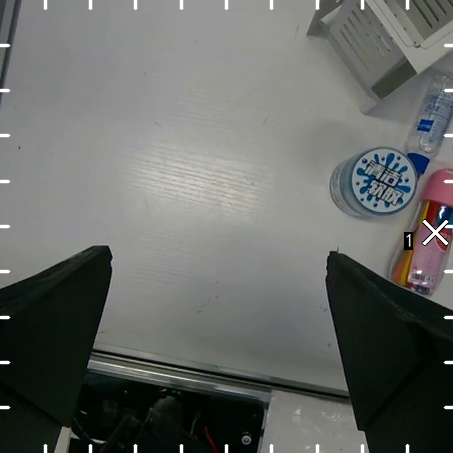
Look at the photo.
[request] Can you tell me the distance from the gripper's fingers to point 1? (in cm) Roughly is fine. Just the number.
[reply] 32
